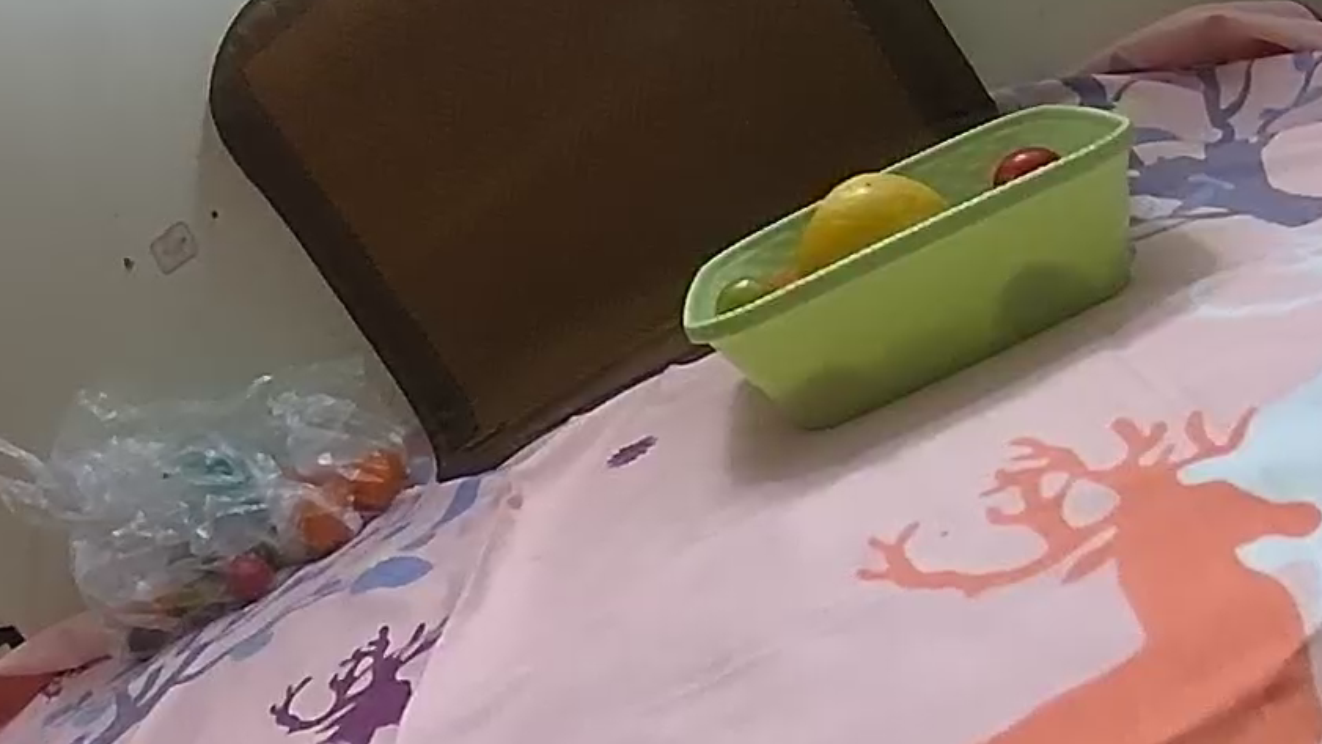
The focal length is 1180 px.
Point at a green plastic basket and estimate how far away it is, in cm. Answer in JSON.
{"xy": [981, 276], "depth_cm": 38.8}
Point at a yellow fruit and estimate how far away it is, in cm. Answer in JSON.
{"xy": [859, 211], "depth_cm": 40.9}
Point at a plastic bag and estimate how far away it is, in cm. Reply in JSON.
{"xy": [178, 502], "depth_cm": 65.1}
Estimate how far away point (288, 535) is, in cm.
66.6
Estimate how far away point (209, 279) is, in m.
0.687
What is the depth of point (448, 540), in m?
0.540
